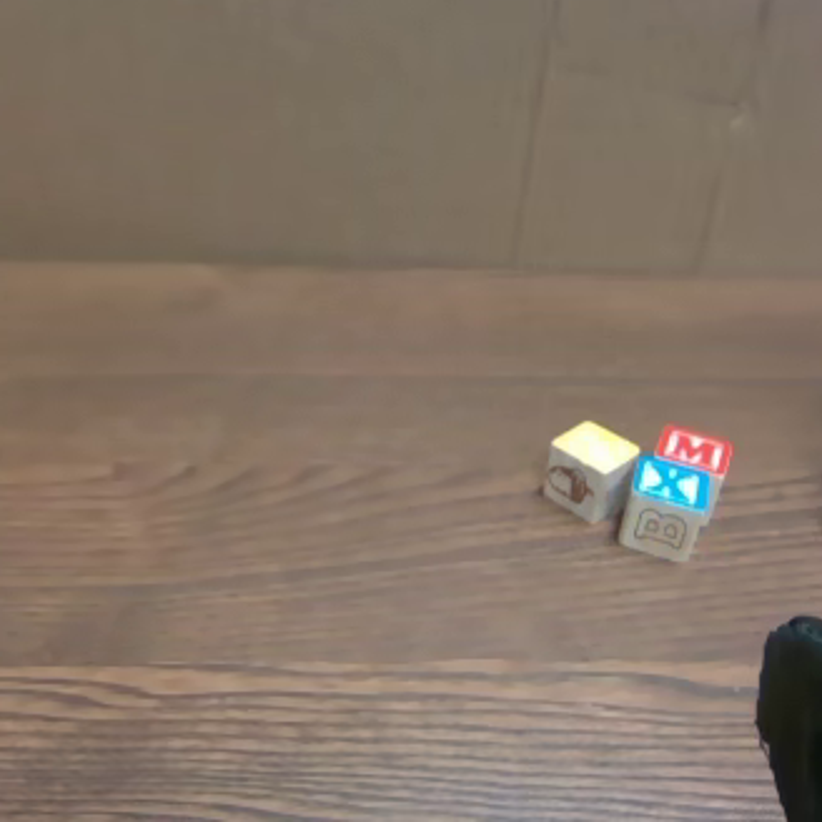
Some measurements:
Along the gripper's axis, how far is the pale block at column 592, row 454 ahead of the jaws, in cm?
Approximately 24 centimetres.
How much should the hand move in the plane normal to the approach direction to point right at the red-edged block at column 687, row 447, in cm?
Move 16 centimetres to the right and 12 centimetres down.
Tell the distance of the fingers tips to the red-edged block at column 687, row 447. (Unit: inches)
My estimate: 13 inches.
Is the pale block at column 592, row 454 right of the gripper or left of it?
The pale block at column 592, row 454? right.
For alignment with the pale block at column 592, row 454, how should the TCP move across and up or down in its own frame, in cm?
The alignment correction needed for the pale block at column 592, row 454 in the gripper frame is 12 centimetres to the right and 12 centimetres down.
